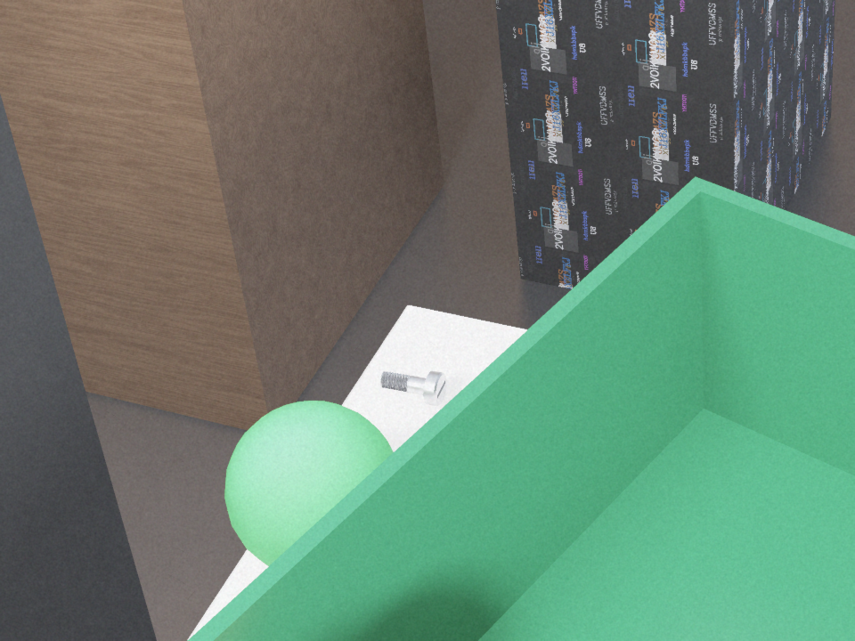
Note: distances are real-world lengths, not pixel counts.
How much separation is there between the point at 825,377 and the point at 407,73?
1.617 meters

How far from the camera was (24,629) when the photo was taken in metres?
1.097

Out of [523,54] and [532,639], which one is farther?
[523,54]

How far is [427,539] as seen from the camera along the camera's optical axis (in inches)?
28.25

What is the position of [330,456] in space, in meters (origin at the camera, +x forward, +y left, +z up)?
(0.771, 0.037, -0.052)

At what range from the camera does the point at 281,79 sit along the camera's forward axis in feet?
6.826

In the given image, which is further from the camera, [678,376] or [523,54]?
[523,54]

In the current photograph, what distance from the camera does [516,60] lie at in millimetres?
2183

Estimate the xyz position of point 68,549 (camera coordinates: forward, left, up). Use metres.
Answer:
(1.124, 0.202, -0.129)

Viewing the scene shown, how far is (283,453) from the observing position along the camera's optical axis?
77.2 centimetres

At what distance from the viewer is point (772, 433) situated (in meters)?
0.841

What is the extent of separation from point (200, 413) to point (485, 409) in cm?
156.3

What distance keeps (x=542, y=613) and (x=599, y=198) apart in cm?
150.6

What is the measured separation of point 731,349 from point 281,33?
1.300 m

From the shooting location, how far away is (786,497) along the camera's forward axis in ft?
2.682

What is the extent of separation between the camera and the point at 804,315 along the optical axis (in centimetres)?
78.8

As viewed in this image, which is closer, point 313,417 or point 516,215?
point 313,417
